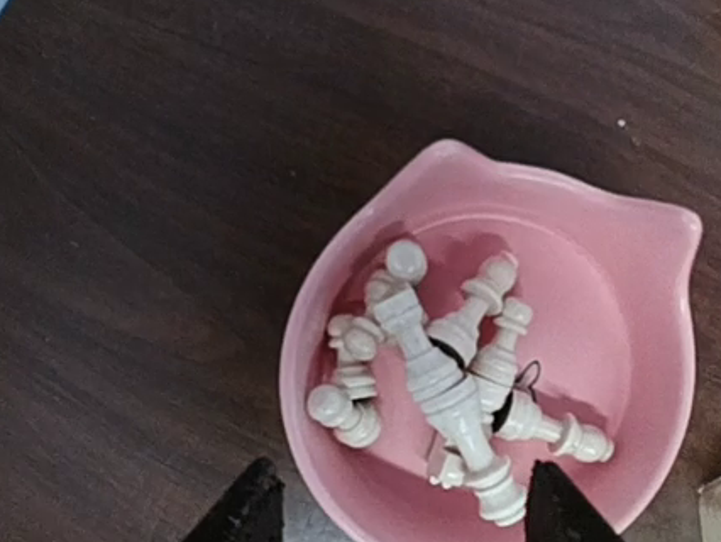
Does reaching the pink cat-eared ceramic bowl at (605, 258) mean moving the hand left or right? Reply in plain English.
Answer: Right, I think.
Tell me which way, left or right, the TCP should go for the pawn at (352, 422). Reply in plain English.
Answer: The answer is left.
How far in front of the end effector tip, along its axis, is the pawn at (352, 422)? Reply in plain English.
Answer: Approx. 57 millimeters.
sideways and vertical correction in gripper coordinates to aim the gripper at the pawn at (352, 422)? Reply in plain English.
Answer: Move 16 millimeters left and 43 millimeters down.
